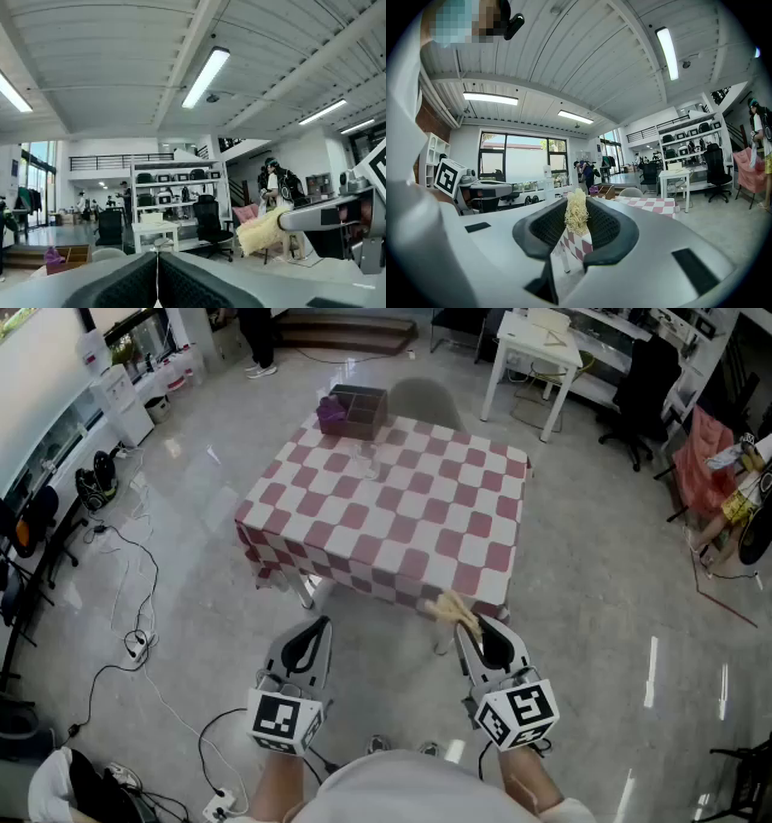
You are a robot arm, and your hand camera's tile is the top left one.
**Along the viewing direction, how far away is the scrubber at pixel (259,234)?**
21.7cm

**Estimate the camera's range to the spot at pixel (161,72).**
232.8cm

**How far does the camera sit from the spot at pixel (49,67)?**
160.0cm

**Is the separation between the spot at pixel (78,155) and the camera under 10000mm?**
yes

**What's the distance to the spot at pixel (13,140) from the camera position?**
243.4cm

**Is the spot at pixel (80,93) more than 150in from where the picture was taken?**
no

